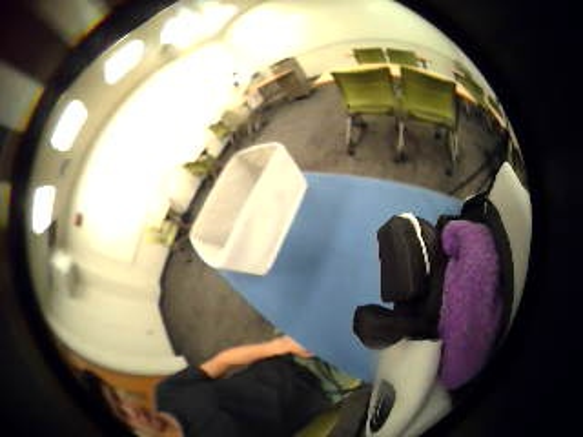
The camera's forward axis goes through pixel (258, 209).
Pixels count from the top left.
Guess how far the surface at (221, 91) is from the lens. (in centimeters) 252.3 cm
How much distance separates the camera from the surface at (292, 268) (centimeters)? 32.9 cm
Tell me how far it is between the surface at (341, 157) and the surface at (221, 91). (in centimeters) 300.2 cm
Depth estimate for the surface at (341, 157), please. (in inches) 48.1 in
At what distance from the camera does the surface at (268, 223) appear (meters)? 0.356 m
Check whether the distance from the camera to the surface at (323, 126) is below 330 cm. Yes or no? yes
